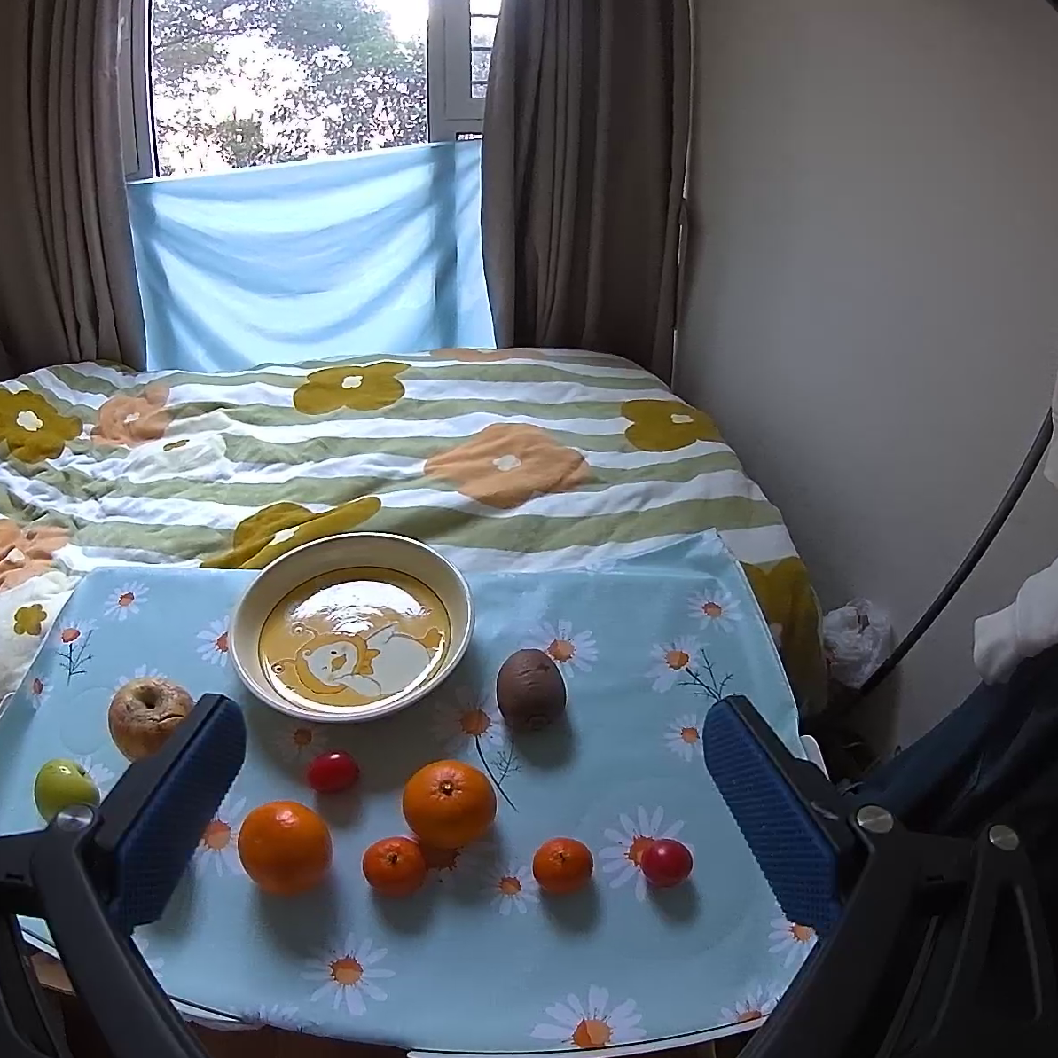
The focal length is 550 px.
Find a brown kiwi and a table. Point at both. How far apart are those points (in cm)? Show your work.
Brown kiwi: pixel (532, 689), depth ≈ 37.0 cm
Table: pixel (647, 962), depth ≈ 24.5 cm
Gap in the image plane ≈ 16.4 cm
Depth gap = 37.0 − 24.5 = 12.5 cm
Distance = √(gap in the image plane² + depth gap²) = √(16.4² + 12.5²) = 20.6 cm
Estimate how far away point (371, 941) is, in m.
0.263
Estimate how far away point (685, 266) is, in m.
1.292
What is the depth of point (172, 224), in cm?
126.2
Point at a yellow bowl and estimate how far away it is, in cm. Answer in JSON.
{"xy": [352, 625], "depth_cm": 45.2}
